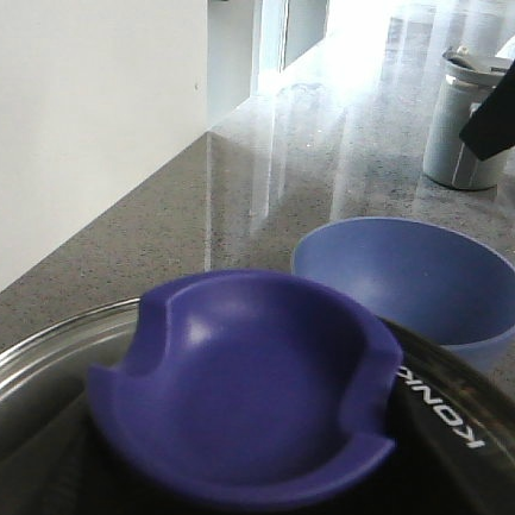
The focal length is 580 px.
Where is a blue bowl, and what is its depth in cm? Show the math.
Pixel: (245, 395)
Endpoints: (89, 374), (386, 403)
Span in pixels = √((386 - 89)² + (403 - 374)²) = 298 px
Real span ≈ 5.4 cm
Depth = focal length · real span / span in pixels = 580 · 5.4 / 298 = 10.5 cm
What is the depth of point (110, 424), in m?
0.098
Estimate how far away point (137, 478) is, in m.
0.100
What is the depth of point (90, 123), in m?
0.498
